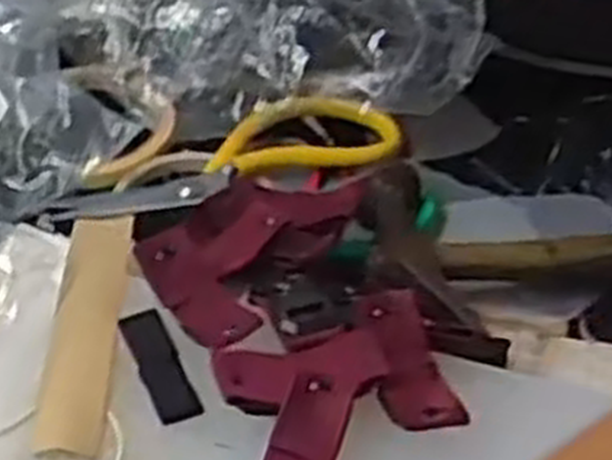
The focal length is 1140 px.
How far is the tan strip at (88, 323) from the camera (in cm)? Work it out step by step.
Edges: (102, 219), (64, 453)
Real size ≈ 9.9 cm
Apparent size = √((102 − 64)² + (453 − 219)²) = 237 px
Distance = focal length × real size ÷ apparent size = 1140 × 9.9 ÷ 237 = 47.6 cm
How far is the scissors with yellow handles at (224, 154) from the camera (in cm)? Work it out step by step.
Edges: (37, 210), (400, 128)
Real size ≈ 19.1 cm
Apparent size = √((400 − 37)² + (210 − 128)²) = 372 px
Distance = focal length × real size ÷ apparent size = 1140 × 19.1 ÷ 372 = 58.5 cm
